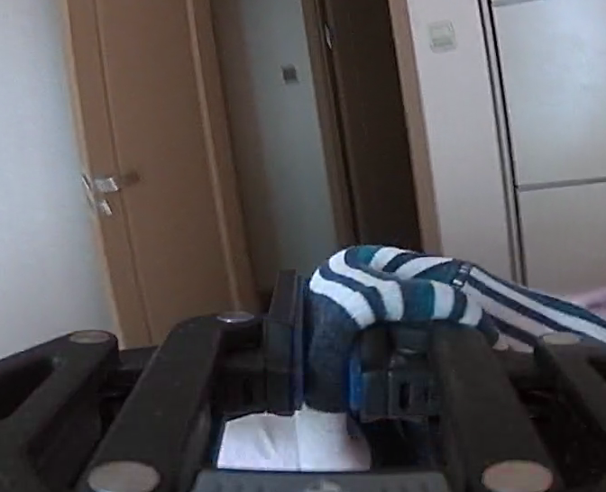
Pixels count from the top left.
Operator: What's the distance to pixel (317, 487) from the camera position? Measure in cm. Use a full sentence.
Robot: Along the camera's viewing axis, pixel (317, 487) is 6.6 centimeters out.
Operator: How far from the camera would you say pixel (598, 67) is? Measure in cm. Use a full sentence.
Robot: From where the picture was taken, pixel (598, 67) is about 194.8 centimeters away.
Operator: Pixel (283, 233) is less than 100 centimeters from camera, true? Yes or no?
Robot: no
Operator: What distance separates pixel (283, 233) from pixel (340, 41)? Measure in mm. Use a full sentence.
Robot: The real-world distance between pixel (283, 233) and pixel (340, 41) is approximately 841 millimeters.
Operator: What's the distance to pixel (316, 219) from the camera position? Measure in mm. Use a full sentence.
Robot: The distance from the camera to pixel (316, 219) is 2774 millimeters.
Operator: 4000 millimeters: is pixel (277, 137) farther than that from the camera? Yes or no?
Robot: no
